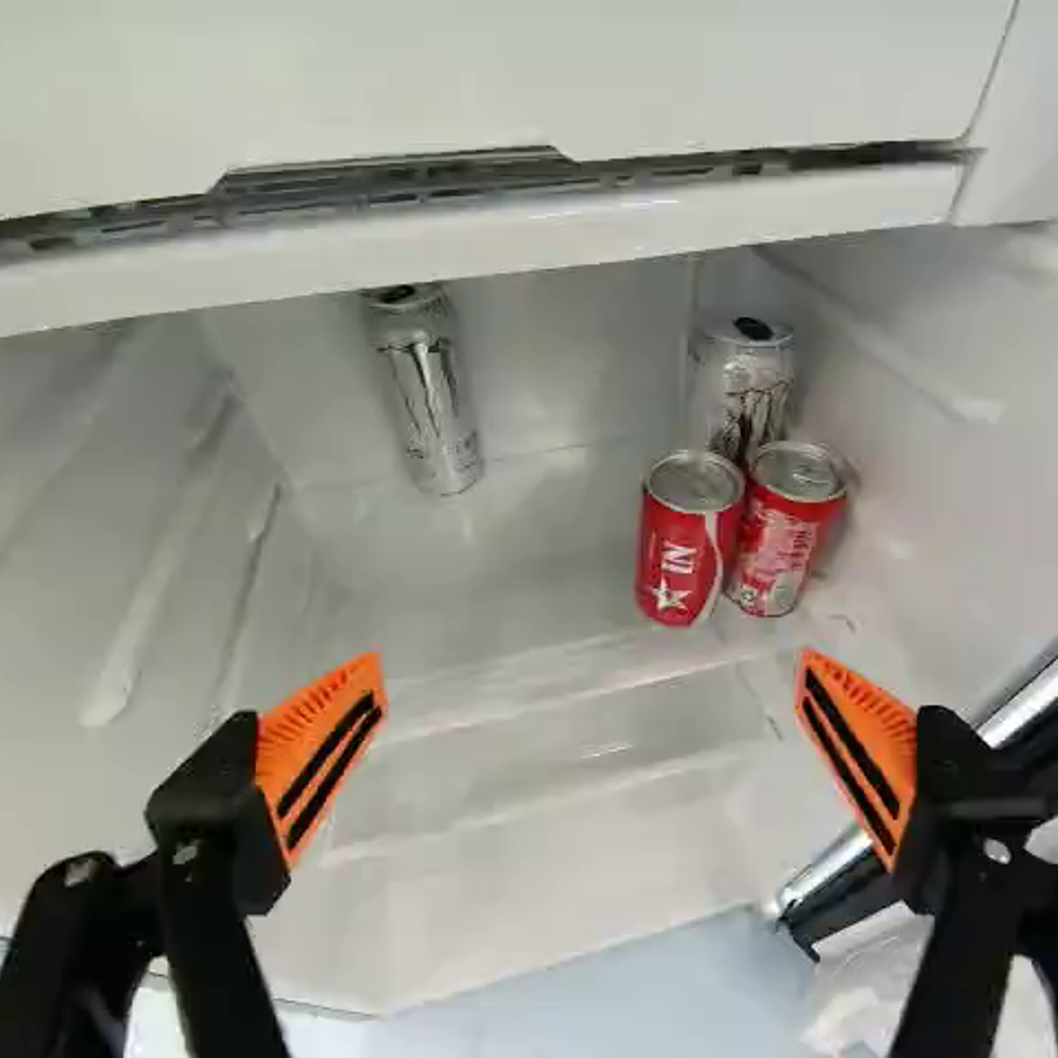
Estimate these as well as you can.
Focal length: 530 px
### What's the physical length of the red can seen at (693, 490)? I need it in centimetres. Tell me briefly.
10.8 cm or so.

